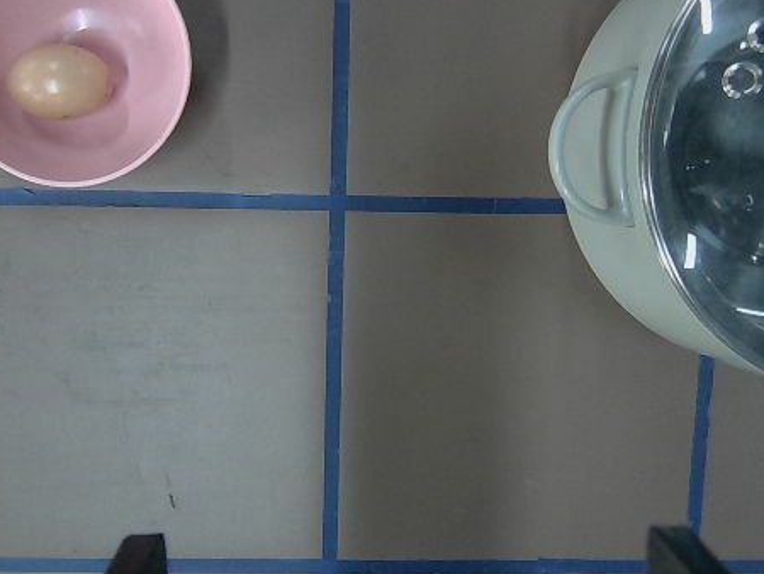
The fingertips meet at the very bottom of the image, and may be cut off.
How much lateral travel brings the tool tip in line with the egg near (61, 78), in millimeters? left: 168
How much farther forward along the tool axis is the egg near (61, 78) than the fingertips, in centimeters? 29.5
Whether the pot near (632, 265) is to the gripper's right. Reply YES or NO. YES.
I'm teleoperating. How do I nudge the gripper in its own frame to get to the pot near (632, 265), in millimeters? right: 135, up: 33 and forward: 238
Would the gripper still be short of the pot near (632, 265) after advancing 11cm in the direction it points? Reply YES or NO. YES.
